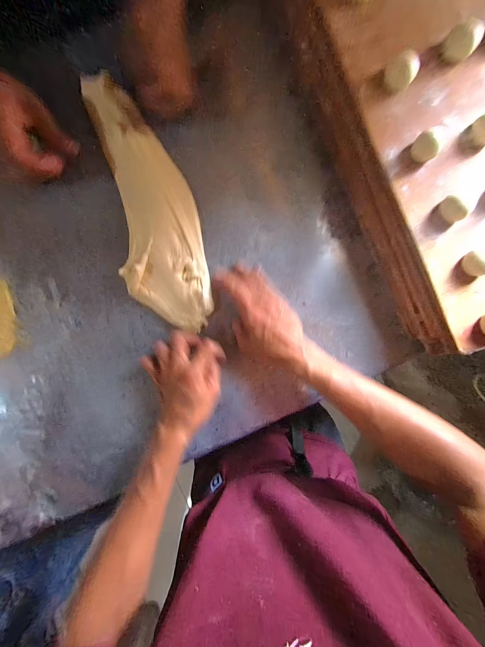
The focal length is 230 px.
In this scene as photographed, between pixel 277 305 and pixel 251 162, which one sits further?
pixel 251 162

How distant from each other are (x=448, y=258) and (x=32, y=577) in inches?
31.94

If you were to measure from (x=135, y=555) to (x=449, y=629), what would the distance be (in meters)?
0.279

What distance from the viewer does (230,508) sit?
301mm

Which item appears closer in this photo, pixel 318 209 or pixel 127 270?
pixel 127 270

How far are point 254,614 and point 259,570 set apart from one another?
0.120 ft

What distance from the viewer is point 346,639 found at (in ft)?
0.503

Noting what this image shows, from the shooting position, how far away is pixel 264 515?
10.71 inches

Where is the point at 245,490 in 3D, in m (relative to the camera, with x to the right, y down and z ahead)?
(0.004, 0.232, 0.327)

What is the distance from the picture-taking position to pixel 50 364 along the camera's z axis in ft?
1.103

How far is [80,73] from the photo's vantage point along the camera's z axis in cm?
30.8

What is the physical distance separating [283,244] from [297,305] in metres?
0.093

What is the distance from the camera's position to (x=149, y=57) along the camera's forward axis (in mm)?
310

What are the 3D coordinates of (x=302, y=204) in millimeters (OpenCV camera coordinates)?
(91, -179, 352)

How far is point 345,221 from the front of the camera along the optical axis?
0.357m

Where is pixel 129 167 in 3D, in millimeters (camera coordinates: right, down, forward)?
(-158, -217, 324)

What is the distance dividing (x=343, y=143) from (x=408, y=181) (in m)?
0.105

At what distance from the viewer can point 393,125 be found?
0.291 meters

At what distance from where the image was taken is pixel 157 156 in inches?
12.98

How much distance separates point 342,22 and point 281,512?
583 mm
